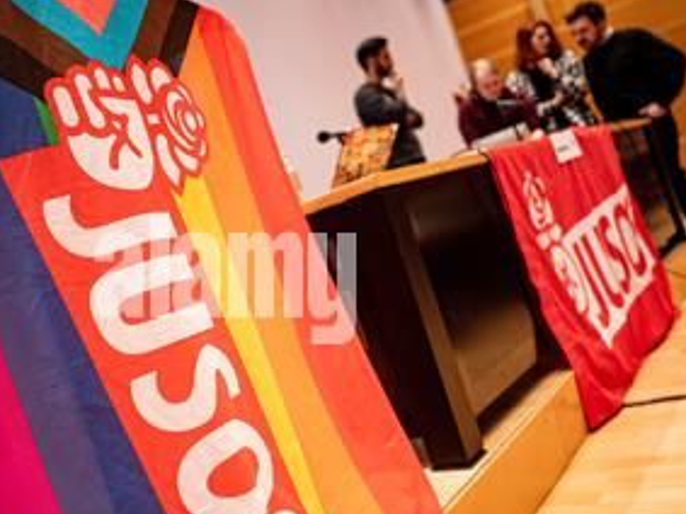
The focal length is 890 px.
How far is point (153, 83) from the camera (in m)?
1.98
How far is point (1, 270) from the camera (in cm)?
165.9
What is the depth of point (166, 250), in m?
1.88
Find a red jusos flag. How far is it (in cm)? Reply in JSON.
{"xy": [587, 260], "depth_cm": 352.0}
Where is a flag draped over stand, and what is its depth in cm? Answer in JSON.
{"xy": [52, 330], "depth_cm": 168.6}
